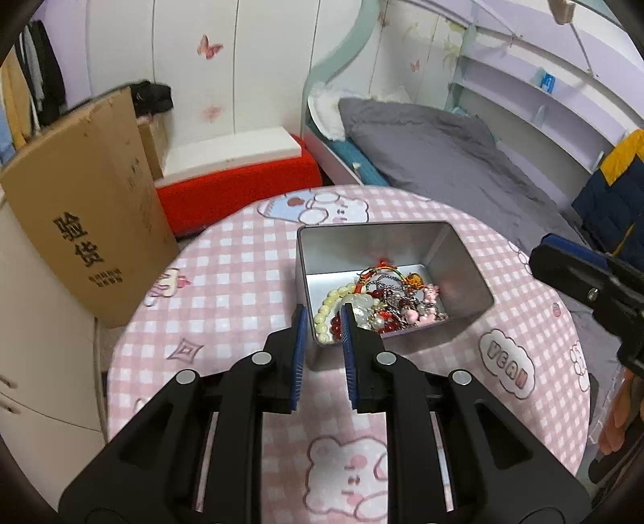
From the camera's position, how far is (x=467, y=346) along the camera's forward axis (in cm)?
19.6

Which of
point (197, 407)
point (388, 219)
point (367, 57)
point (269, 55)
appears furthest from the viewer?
point (367, 57)

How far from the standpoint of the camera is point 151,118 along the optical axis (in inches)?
26.98

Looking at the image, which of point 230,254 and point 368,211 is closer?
point 230,254

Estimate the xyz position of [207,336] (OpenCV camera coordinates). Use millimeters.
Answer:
(-97, 73, 181)

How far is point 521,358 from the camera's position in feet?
0.61

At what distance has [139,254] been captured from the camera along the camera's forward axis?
0.61m

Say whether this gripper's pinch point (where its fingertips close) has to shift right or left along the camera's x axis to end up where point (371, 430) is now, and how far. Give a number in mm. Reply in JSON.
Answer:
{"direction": "right", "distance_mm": 35}

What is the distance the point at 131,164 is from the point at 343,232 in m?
0.71

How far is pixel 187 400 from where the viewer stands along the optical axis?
0.05 meters

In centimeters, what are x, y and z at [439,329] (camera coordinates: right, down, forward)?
(8.0, 5.5, 15.2)

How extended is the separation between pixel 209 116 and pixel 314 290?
1.19 meters

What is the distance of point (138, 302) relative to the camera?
2.406 feet

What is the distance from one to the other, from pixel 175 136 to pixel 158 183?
0.34m

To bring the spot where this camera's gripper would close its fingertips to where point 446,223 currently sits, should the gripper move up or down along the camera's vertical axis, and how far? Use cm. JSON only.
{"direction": "up", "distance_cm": 5.8}

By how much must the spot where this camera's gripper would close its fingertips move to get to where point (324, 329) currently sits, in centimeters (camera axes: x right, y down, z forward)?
(0.1, 3.1, 6.5)

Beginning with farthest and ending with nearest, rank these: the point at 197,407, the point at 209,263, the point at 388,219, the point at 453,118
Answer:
the point at 453,118
the point at 388,219
the point at 209,263
the point at 197,407

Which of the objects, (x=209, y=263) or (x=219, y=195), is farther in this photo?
(x=219, y=195)

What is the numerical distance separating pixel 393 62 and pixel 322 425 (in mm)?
1632

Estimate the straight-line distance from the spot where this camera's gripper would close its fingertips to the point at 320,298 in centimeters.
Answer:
8.8

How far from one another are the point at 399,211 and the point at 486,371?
0.730 feet

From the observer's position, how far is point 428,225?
0.21 m

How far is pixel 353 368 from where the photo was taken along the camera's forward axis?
0.08 m

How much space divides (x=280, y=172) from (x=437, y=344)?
1.00 metres

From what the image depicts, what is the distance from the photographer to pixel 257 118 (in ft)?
3.75

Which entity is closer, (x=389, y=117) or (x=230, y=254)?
(x=230, y=254)

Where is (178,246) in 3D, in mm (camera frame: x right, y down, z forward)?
(-679, -11, 1022)
